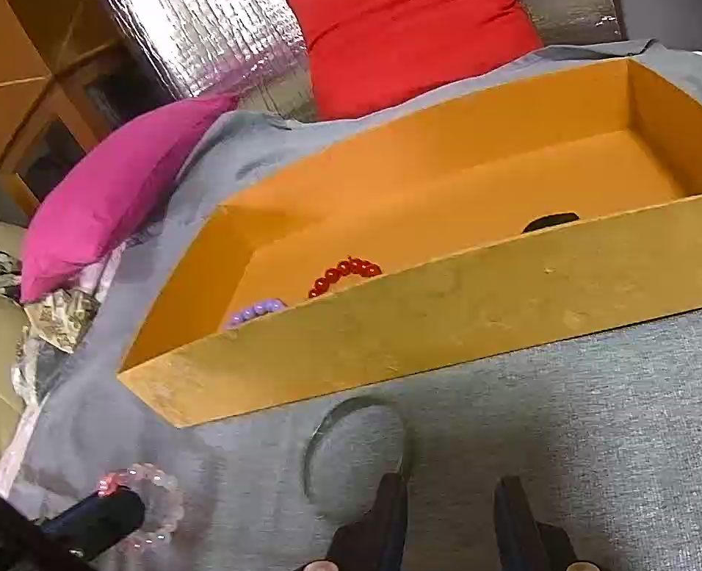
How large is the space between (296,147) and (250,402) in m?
0.46

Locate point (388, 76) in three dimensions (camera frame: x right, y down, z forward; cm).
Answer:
(4.6, -35.0, 69.4)

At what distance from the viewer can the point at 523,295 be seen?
0.17m

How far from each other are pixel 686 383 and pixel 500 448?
0.08 metres

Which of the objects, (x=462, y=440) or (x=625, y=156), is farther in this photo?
(x=625, y=156)

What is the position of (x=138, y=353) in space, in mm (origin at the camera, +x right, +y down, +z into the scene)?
(-148, 39, 284)

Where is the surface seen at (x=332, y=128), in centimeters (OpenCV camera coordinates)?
(-3.6, -23.8, 66.0)

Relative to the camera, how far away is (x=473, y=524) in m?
0.14

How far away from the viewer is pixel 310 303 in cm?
19.1

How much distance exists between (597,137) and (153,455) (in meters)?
0.41

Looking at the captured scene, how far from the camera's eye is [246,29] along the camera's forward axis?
88.6 centimetres

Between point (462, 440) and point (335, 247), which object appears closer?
point (462, 440)

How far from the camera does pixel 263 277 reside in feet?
1.25

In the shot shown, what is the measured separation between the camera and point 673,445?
12.5 cm

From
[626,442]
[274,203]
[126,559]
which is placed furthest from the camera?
[274,203]

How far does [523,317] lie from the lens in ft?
0.58

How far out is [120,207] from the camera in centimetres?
54.7

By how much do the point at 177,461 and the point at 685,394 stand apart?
298 millimetres

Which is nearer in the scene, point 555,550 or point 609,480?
point 555,550

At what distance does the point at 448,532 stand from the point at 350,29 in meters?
0.82

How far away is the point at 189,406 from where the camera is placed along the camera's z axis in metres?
0.27

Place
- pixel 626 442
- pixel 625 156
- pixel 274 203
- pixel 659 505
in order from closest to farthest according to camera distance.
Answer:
pixel 659 505 → pixel 626 442 → pixel 625 156 → pixel 274 203

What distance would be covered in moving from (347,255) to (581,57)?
0.44m
